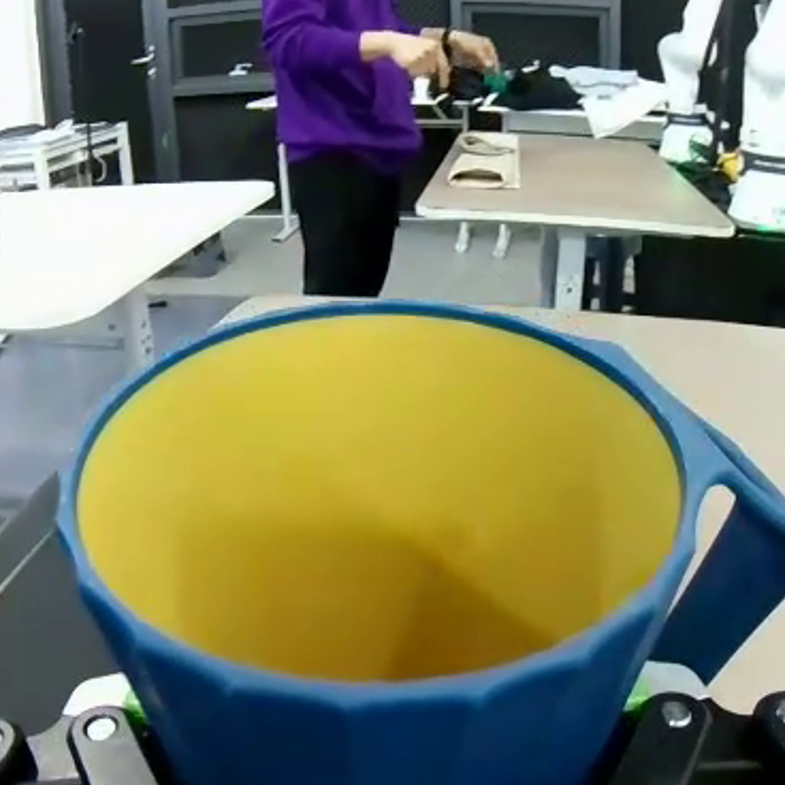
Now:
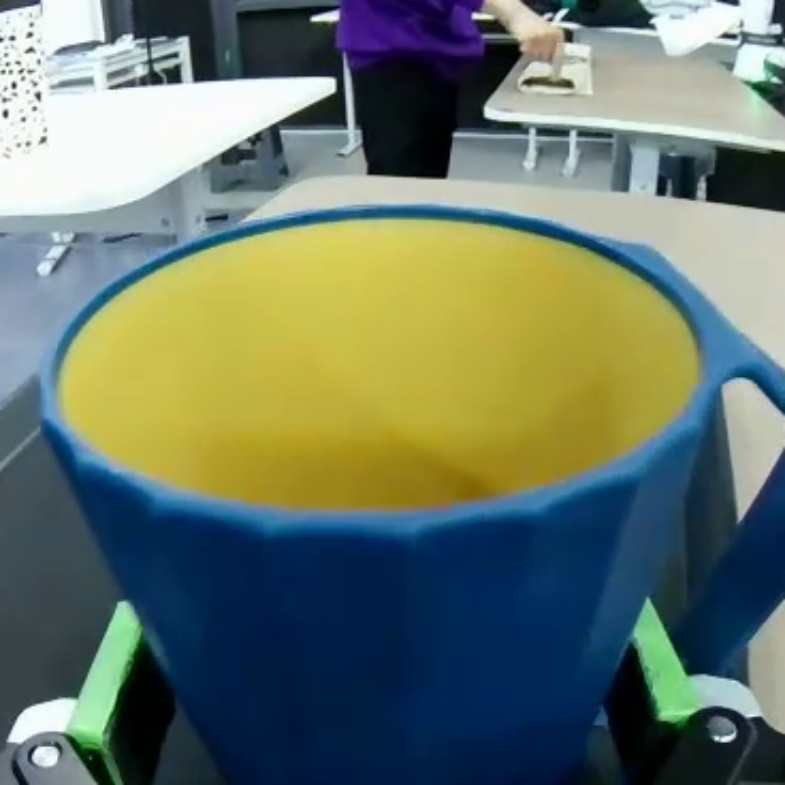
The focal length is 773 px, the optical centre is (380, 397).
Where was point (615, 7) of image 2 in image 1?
[544, 88]
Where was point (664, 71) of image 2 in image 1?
[591, 157]
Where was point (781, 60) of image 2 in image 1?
[706, 140]
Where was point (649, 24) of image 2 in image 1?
[577, 105]
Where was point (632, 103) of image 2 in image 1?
[560, 193]
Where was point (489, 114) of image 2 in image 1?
[421, 211]
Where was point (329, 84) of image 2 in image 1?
[272, 185]
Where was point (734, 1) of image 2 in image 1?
[661, 79]
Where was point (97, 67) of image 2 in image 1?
[37, 153]
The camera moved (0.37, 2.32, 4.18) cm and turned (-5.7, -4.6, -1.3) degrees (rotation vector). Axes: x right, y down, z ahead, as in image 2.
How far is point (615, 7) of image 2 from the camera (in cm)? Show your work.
Same point in image 1: (544, 88)
Lens distortion: too large to triangulate
Estimated depth ~ 305.0 cm
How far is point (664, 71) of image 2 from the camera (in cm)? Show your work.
Same point in image 1: (591, 157)
Lens distortion: too large to triangulate
Estimated depth ~ 178.9 cm
